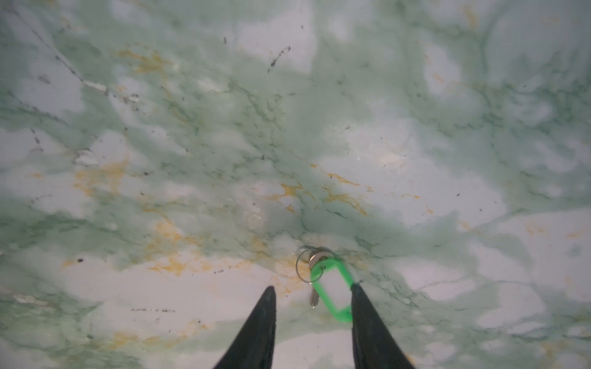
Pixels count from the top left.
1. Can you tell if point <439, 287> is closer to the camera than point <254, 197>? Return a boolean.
false
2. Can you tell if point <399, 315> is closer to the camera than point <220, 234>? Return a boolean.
false
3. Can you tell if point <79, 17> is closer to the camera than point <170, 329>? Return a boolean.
true
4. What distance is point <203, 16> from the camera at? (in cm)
around 9.5 cm
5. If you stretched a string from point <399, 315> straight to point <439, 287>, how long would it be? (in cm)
around 3.2 cm
